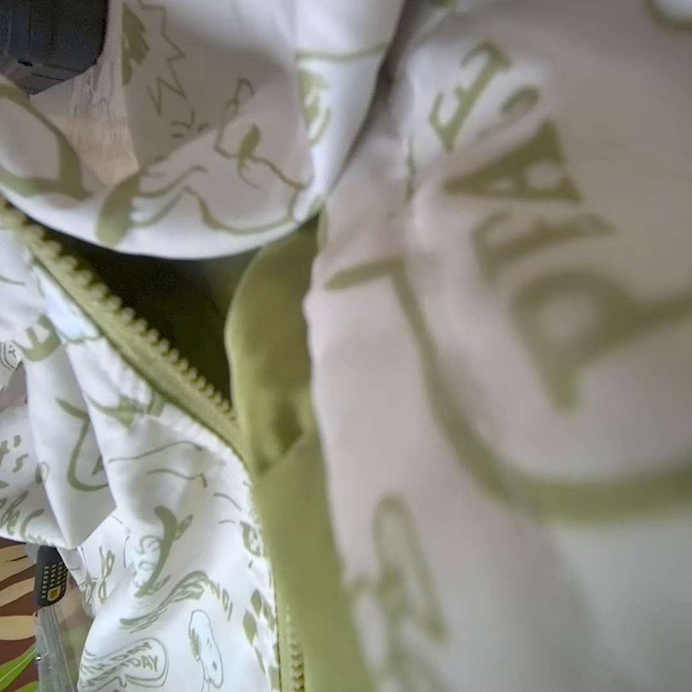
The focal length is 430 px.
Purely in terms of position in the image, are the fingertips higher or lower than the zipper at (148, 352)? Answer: In the image, the fingertips appear lower than the zipper at (148, 352).
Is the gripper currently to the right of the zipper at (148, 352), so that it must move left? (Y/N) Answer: Y
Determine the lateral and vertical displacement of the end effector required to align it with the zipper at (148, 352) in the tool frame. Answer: Shift 0.057 m to the left and 0.038 m up.
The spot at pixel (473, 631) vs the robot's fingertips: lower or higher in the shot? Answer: In the shot, the spot at pixel (473, 631) appears lower than the robot's fingertips.
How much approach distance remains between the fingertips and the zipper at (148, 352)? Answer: I'd say 0.017 m.
